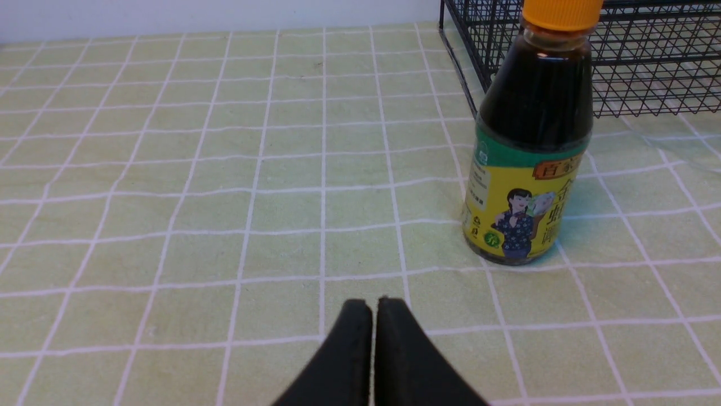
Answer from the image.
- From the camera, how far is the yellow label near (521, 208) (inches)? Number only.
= 10.4
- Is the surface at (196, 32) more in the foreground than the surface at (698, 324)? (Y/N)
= N
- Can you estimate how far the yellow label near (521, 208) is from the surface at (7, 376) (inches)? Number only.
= 10.7
